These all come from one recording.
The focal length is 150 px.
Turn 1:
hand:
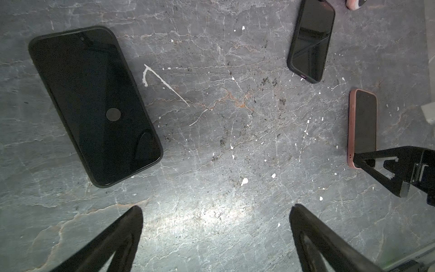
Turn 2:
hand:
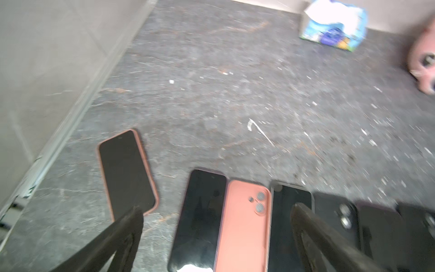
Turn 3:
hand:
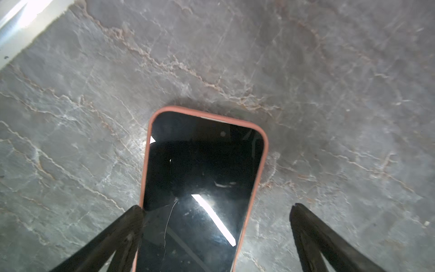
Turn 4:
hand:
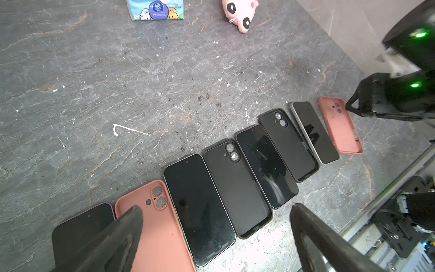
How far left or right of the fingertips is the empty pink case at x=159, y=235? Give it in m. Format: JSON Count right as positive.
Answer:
{"right_m": -0.082}
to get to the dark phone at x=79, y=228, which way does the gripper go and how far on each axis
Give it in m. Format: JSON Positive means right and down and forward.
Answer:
{"right_m": -0.184, "down_m": 0.117, "forward_m": 0.069}
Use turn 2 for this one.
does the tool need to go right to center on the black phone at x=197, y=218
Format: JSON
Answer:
{"answer": false}
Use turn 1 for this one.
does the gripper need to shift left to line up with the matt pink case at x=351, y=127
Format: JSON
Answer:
{"answer": false}
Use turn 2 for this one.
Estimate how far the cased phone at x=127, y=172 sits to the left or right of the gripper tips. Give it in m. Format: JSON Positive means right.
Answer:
{"right_m": -0.158}
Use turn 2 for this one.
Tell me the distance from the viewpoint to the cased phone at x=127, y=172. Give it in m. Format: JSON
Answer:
{"answer_m": 0.272}
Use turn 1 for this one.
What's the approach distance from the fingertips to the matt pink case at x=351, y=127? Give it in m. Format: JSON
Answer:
{"answer_m": 0.209}
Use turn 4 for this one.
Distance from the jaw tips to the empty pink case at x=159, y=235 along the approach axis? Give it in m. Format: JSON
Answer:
{"answer_m": 0.074}
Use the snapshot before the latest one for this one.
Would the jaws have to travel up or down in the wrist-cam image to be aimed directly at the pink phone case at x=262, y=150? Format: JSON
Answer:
{"answer": "up"}
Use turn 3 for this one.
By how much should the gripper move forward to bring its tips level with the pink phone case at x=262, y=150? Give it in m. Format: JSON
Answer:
{"answer_m": 0.020}
